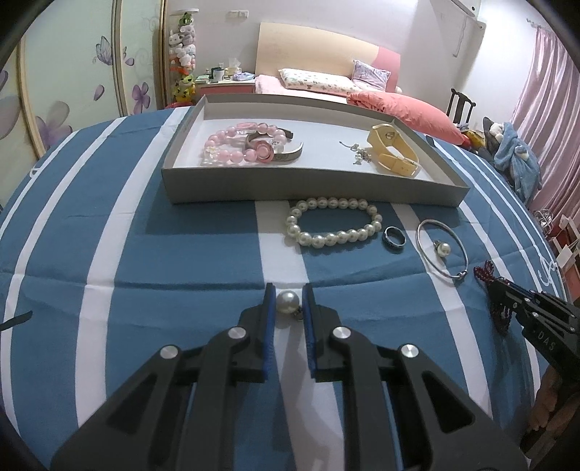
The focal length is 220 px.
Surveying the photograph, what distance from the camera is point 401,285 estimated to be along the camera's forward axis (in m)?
0.147

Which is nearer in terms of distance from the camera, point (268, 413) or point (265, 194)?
point (268, 413)

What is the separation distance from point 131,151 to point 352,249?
0.905ft

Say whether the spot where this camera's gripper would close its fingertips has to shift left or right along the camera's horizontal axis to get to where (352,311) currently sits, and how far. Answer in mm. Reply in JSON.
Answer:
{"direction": "right", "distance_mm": 39}

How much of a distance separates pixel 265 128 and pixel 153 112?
0.243 meters

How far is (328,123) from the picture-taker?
1.031 ft

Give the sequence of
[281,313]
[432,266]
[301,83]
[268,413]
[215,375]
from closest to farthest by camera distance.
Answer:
[215,375] < [268,413] < [281,313] < [432,266] < [301,83]

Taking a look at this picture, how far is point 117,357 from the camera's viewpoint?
85mm

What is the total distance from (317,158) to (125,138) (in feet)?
0.899

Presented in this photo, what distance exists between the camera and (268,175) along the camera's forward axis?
0.159 meters

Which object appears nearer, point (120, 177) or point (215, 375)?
point (215, 375)

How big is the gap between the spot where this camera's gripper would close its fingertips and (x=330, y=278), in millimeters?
31

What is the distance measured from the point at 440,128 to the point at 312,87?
3.279 ft

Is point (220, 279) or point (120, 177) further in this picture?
point (120, 177)

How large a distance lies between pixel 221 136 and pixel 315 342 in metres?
0.230

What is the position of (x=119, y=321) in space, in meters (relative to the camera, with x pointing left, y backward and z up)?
(0.104, -0.099, -0.052)

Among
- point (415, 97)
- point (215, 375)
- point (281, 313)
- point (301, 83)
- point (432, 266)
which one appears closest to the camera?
point (215, 375)

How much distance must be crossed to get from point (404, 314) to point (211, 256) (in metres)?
0.136

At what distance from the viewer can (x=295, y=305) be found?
12.1 cm

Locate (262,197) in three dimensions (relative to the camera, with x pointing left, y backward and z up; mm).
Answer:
(22, -175, 31)

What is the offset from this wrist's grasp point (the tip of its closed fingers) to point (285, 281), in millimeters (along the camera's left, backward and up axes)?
(2, -7, 7)

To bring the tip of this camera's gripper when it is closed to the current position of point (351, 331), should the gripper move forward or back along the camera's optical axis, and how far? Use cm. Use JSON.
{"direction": "back", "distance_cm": 5.2}

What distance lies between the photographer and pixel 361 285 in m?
0.143

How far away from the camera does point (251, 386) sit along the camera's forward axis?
9.4 centimetres

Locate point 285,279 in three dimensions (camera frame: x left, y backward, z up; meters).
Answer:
(0.003, -0.138, -0.027)

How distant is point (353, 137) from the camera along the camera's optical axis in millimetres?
296

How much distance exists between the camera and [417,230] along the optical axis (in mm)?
187
